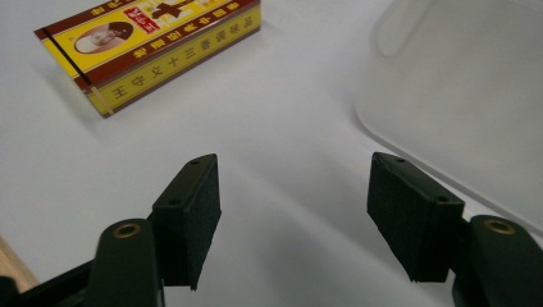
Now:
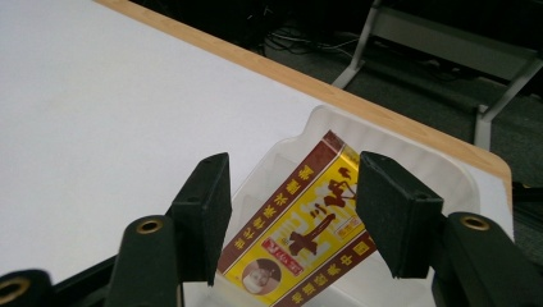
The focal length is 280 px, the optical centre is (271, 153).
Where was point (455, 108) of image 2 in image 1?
out of view
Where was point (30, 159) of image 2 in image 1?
out of view
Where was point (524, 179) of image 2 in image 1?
out of view
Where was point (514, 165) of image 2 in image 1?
out of view
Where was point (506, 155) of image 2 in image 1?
out of view
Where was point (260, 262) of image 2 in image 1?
moved
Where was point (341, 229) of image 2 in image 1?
moved
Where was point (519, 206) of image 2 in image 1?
out of view
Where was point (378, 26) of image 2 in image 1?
out of view
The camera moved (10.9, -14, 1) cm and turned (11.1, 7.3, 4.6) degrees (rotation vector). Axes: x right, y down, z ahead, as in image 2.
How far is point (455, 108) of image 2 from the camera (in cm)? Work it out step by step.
Match in image 1: out of view, so can't triangulate
Depth by eye ≈ 162.4 cm
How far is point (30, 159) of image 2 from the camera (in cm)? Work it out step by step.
Match in image 1: out of view, so can't triangulate
Depth by eye ≈ 26.4 cm
